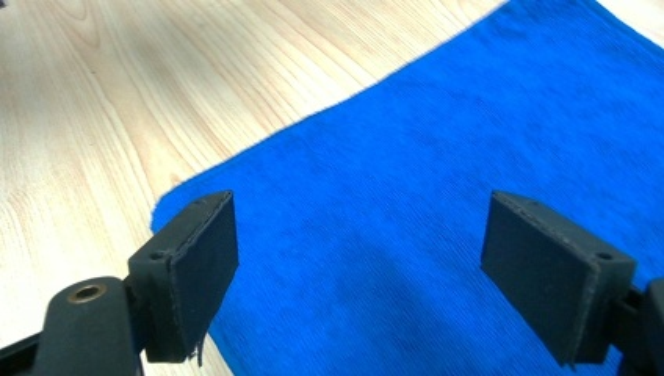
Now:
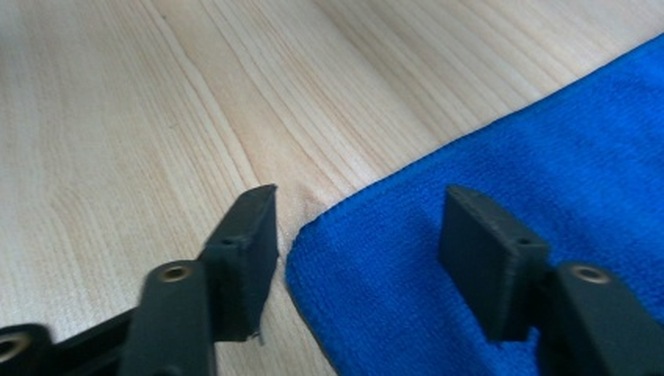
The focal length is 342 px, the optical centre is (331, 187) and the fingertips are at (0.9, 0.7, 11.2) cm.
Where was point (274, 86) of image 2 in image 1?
[164, 112]
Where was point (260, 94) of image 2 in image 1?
[154, 118]
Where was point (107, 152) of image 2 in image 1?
[47, 164]
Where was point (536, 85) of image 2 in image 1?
[344, 87]
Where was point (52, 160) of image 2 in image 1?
[10, 174]
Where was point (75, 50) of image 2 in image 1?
[30, 101]
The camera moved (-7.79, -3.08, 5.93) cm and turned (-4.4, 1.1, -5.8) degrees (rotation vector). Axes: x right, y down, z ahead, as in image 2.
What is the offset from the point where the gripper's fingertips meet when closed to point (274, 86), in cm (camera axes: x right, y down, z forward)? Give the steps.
In image 1: (164, 112)
Lens distortion: small
Corrected for the turn = (164, 112) rotated by (4.4, -1.1, 5.8) degrees = (162, 66)
Parallax in x = 162 - 274 = -112 px
Pixels from centre = 162 - 331 = -169 px
Depth = (focal length * move right - pixels from centre * move ahead) / parallax = (342 * (-7.79) - (-169) * 5.93) / (-112) = (-2664.18 - (-1002.17)) / (-112) = -1662.01 / (-112) = 14.8 cm
Right of the camera = (x - centre x) * depth / focal length = (274 - 331) * 14.8 / 342 = -2.5 cm
Down from the camera = (y - centre y) * depth / focal length = (86 - 187) * 14.8 / 342 = -4.4 cm
From the fingertips = (right, down, depth) - fingertips = (-2.5, -4.4, 14.8) - (0.9, 0.7, 11.2) = (-3.4, -5.1, 3.6) cm
Between the fingers? no
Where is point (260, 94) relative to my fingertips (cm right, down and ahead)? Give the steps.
In image 1: (154, 118)
Lens distortion: small
Corrected for the turn = (154, 118) rotated by (4.4, -1.1, 5.8) degrees = (151, 71)
Parallax in x = 151 - 260 = -109 px
Pixels from centre = 151 - 331 = -180 px
Depth = (focal length * move right - pixels from centre * move ahead) / parallax = (342 * (-7.79) - (-180) * 5.93) / (-109) = (-2664.18 - (-1067.4)) / (-109) = -1596.78 / (-109) = 14.6 cm
Right of the camera = (x - centre x) * depth / focal length = (260 - 331) * 14.6 / 342 = -3.0 cm
Down from the camera = (y - centre y) * depth / focal length = (94 - 187) * 14.6 / 342 = -4.0 cm
From the fingertips = (right, down, depth) - fingertips = (-3.0, -4.0, 14.6) - (0.9, 0.7, 11.2) = (-3.9, -4.7, 3.4) cm
Between the fingers? no
